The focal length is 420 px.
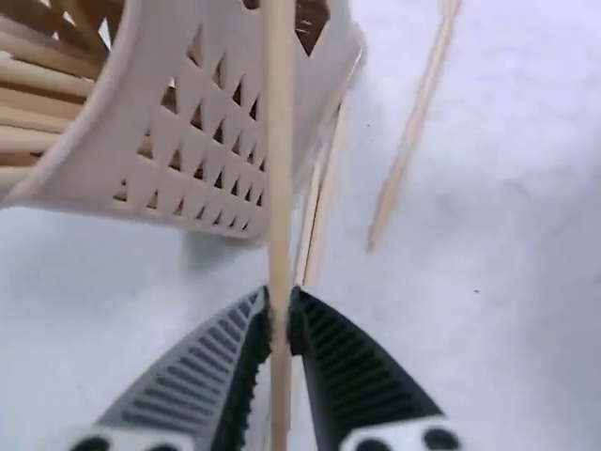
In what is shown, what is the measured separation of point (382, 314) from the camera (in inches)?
9.12

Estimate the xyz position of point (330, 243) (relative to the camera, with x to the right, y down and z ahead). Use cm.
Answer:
(1.7, 1.0, 24.5)

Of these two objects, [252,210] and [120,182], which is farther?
[252,210]

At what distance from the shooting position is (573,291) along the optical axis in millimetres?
207

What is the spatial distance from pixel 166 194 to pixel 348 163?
129 mm

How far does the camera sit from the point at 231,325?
4.25 inches

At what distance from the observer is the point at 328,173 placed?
251mm

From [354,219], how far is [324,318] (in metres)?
0.134

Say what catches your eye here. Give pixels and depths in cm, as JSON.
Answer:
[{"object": "loose chopstick", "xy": [414, 132], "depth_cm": 24.2}]

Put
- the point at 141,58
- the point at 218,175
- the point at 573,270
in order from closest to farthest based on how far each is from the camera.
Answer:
the point at 141,58, the point at 218,175, the point at 573,270

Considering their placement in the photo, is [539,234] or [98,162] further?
[539,234]

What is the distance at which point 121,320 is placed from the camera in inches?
10.86

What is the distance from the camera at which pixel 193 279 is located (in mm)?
266

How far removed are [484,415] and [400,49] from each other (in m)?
0.205

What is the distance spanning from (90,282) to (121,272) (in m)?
0.025

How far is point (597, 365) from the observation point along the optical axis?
20.0 centimetres

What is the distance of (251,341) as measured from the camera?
10.5 centimetres

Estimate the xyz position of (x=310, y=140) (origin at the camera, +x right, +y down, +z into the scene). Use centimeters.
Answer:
(0.5, -5.0, 24.4)
